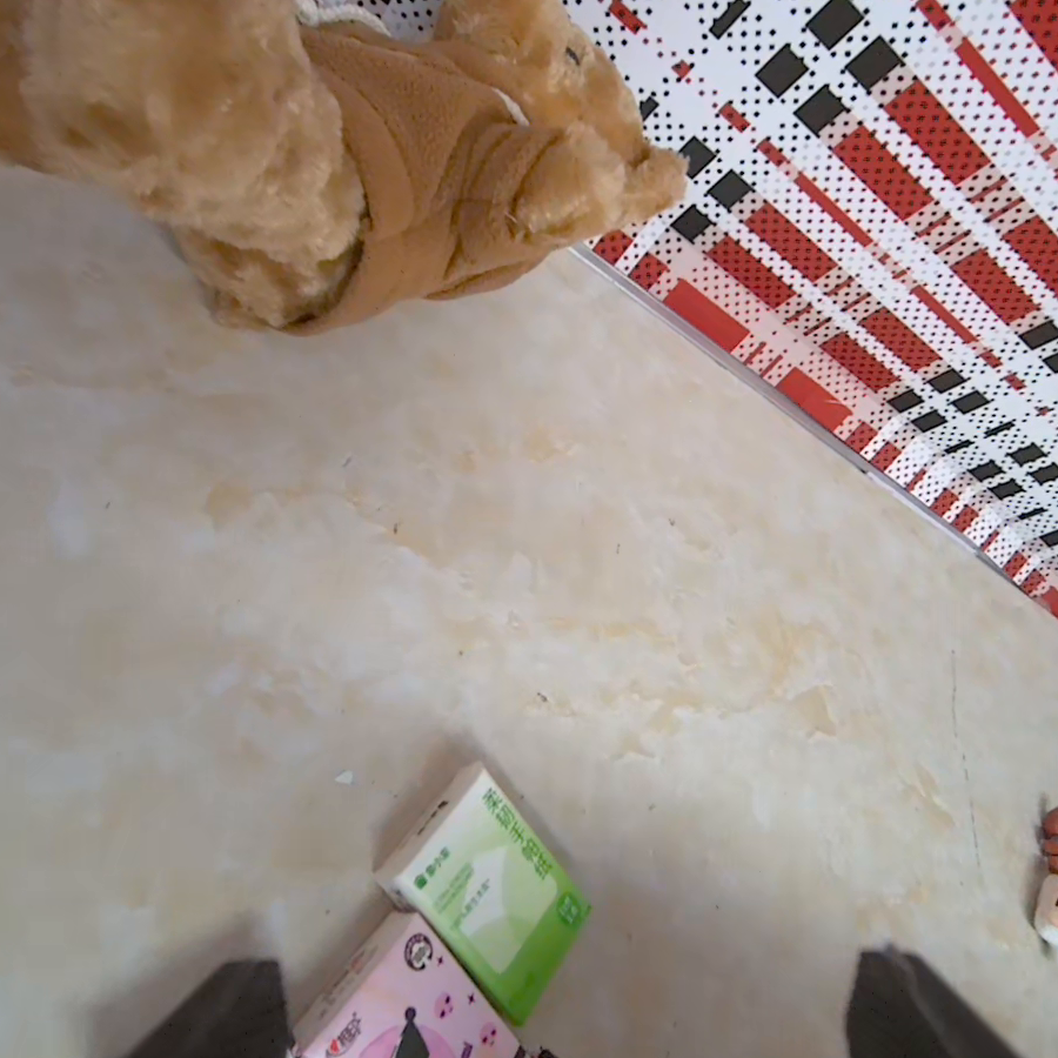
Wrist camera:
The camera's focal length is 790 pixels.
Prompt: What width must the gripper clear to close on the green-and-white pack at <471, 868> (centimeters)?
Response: 5.1cm

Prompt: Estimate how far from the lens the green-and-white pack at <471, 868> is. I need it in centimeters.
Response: 29.7cm

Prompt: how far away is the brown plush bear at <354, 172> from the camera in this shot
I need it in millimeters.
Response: 269mm

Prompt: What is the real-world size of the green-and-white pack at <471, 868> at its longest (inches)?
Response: 3.0in

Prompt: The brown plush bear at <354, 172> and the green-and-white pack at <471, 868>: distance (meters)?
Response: 0.237m

